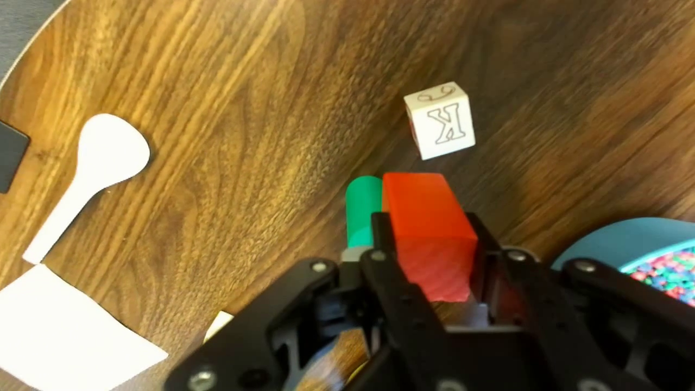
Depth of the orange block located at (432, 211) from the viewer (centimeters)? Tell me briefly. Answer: Estimated at 15.4 cm.
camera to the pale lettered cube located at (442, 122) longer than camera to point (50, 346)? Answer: No
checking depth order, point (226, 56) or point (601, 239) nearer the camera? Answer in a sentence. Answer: The closer one is point (226, 56).
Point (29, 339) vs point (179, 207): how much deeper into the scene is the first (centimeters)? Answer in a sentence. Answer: That's about 5.5 cm.
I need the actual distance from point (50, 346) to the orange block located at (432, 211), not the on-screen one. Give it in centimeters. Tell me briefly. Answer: roughly 34.9 cm
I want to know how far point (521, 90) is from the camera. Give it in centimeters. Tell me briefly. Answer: Looks like 23.5 cm.
